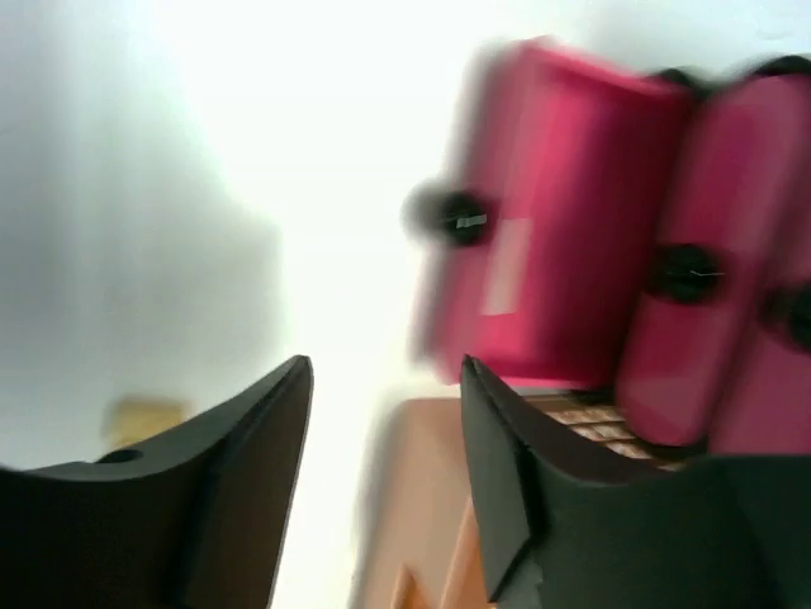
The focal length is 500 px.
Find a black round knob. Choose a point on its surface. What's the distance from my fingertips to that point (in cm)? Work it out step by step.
Where the fingertips would meet: pixel (384, 367), depth ~ 14.9 cm
Black round knob: pixel (688, 275), depth ~ 23.5 cm
Forward = object depth - fingertip depth = 23.5 - 14.9 = 8.6 cm
Right of the fingertips ~ 14.1 cm
Down from the fingertips ~ -3.4 cm
Distance = sqrt(forward**2 + right**2 + down**2) = sqrt(8.6**2 + 14.1**2 + (-3.4)**2) = 16.9 cm
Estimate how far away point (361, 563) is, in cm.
33.5
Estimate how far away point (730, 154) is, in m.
0.232
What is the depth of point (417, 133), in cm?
24.9
